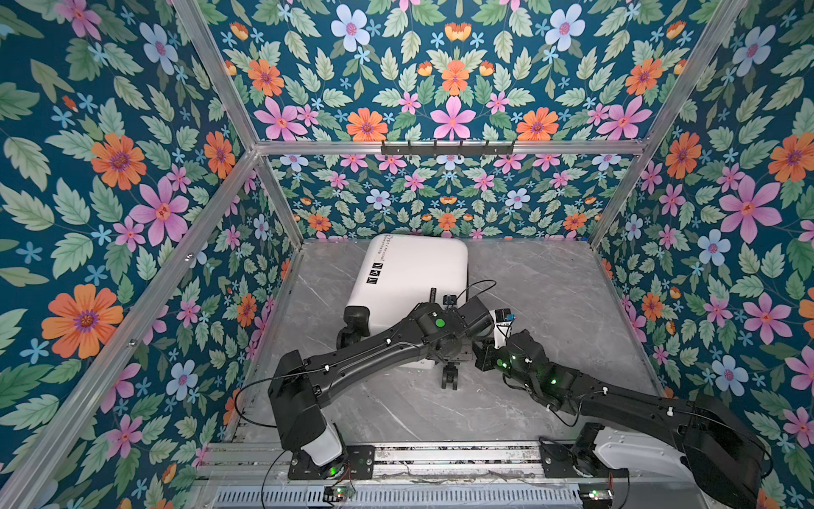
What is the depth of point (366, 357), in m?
0.458
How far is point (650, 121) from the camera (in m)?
0.903
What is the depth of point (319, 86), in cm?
81.9
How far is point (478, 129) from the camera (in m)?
0.918
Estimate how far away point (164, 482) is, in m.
0.655
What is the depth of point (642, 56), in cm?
77.3
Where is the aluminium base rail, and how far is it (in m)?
(480, 463), 0.759 m
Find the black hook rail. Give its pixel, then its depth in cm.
(409, 151), 93.5 cm
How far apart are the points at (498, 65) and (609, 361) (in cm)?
87.3
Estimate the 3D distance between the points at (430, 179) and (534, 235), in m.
0.484
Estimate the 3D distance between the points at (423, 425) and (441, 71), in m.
0.913
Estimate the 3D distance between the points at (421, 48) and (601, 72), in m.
0.465
